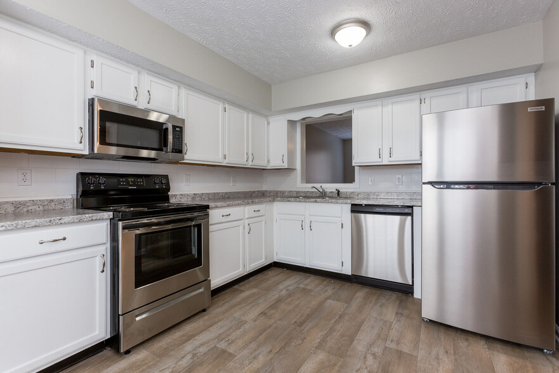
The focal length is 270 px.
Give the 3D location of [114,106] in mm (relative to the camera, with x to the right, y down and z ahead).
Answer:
(-1224, -589, 2010)

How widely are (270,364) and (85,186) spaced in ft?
6.08

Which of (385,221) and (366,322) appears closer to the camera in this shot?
(366,322)

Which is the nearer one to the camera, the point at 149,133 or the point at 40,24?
the point at 40,24

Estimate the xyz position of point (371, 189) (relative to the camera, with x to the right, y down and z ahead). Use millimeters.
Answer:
(1181, 45, 3473)

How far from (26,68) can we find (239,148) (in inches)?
79.6

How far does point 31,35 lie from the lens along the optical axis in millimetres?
1677

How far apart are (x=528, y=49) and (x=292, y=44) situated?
2.02 metres

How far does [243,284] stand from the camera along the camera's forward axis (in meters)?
2.98

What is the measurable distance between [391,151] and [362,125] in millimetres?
472

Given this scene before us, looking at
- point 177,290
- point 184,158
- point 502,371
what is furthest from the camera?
point 184,158

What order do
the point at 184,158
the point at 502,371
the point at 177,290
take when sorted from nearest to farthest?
the point at 502,371, the point at 177,290, the point at 184,158

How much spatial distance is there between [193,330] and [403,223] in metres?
2.12

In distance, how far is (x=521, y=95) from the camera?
248 cm

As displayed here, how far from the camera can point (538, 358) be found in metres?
1.72

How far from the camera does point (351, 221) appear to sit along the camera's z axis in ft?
9.79

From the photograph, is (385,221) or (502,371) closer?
(502,371)

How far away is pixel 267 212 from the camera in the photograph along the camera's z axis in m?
3.42

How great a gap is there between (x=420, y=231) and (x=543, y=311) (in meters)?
1.03

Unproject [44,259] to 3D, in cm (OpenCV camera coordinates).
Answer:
(-131, 40, 151)

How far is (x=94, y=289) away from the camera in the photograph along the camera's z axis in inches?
67.9

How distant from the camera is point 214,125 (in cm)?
299

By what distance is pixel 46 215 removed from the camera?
160cm
